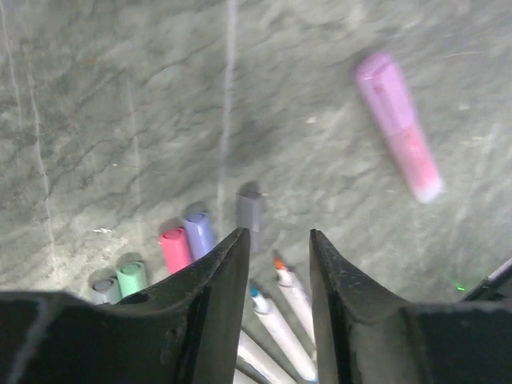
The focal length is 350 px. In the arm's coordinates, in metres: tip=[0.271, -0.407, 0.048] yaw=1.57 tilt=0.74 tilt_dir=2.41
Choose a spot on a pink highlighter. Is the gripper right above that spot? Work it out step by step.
Pink highlighter: pixel (380, 82)
Spot straight below the gripper: (242, 203)
Gap right in the image: about 0.074 m
Gap up in the image: about 0.060 m
Image right, in the arm's axes = (cos(yaw), sin(yaw)) = (cos(1.57), sin(1.57)) = (0.001, 1.000)
Image up, in the arm's axes = (-sin(yaw), cos(yaw)) = (-1.000, 0.001)
Move = gap right * image right + gap up * image up = 0.074 * (0.001, 1.000) + 0.060 * (-1.000, 0.001) = (-0.060, 0.074) m
Goal = tip + move = (0.271, -0.407) + (-0.060, 0.074) = (0.211, -0.333) m
Length of the move = sqrt((-0.060)^2 + 0.074^2) = 0.095 m
Lined up (within 0.02 m)? 0.095 >= 0.02, so no
